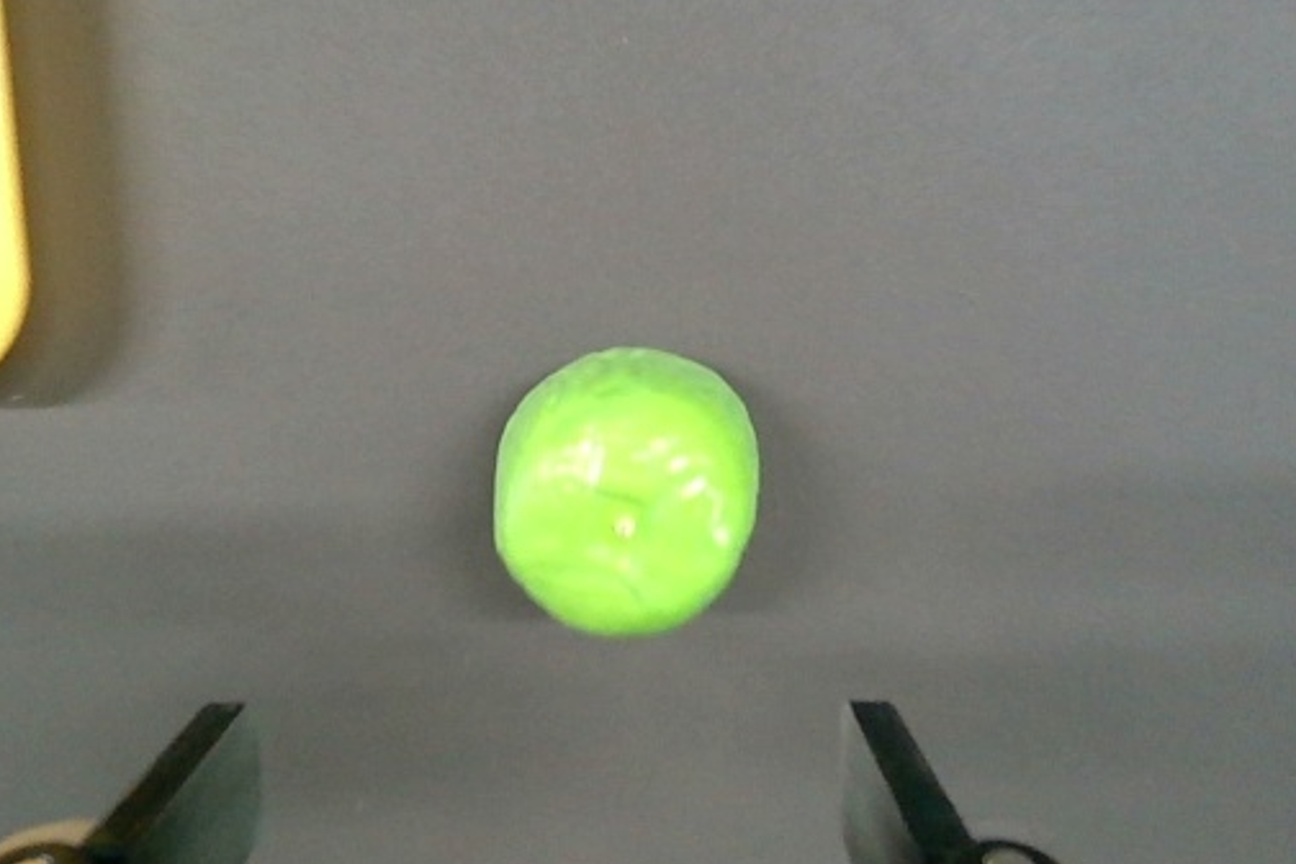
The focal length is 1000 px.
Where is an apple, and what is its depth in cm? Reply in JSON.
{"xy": [626, 489], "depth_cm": 24.2}
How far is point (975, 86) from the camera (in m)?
0.29
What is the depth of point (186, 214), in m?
0.30
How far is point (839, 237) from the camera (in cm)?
29.6
